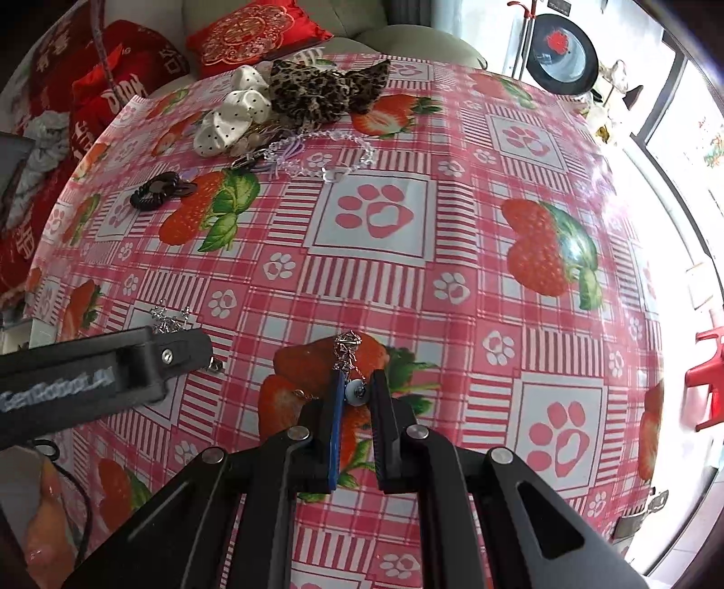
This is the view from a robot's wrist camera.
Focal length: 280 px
What's the depth to pixel (484, 282)? Answer in a sentence.
Answer: Relative to the camera, pixel (484, 282) sits at a depth of 14.2 centimetres.
Is pixel (187, 139) at a shallower depth than the blue-and-white bead seen at (354, 392)? (Y/N)
Answer: N
pixel (367, 180) further from lens than pixel (363, 407)
(Y/N)
Answer: Y
Am I right that pixel (330, 321) is closer to the camera than pixel (451, 175), or not? (Y/N)
Answer: Y
Need depth of pixel (377, 195) from the camera. Answer in a sentence.
Answer: The distance from the camera to pixel (377, 195) is 16.7 centimetres.
